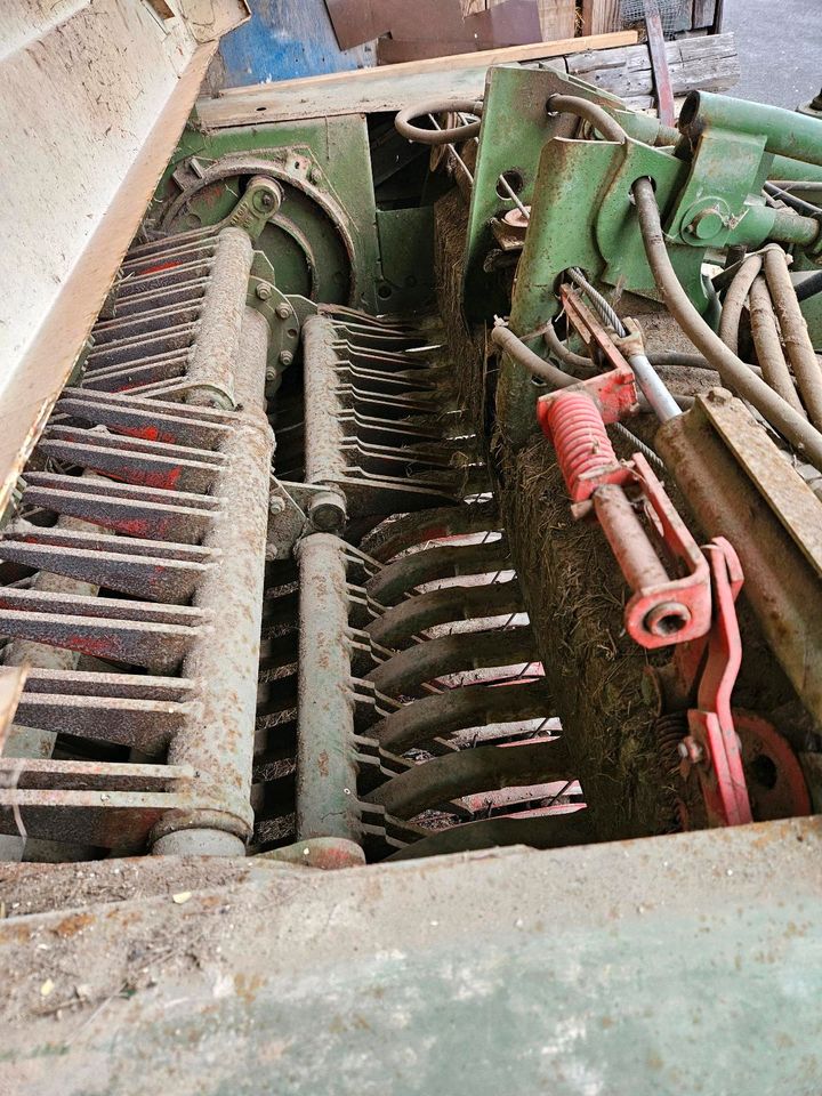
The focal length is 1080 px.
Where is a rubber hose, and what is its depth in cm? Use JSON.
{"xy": [771, 344], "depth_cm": 162.9}
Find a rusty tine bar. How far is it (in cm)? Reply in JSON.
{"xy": [230, 627], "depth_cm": 168.1}
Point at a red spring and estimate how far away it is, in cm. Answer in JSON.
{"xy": [578, 440], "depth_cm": 141.8}
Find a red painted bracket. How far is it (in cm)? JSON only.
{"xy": [717, 699], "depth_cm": 125.8}
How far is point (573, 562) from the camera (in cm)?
173.8
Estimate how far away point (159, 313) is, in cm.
249.0
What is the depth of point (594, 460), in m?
1.377
